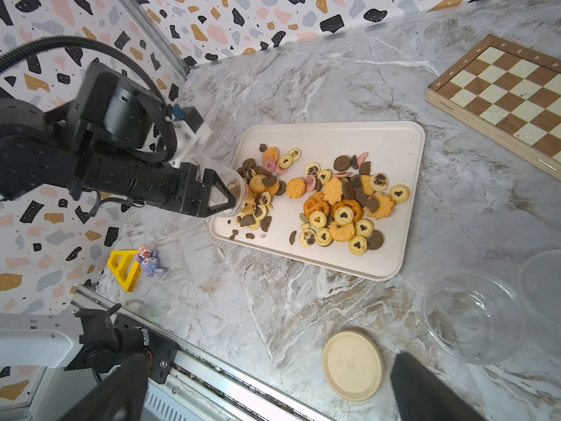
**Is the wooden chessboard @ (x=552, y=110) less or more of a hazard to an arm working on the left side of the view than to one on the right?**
Less.

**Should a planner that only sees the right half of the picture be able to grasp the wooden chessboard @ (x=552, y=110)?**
Yes.

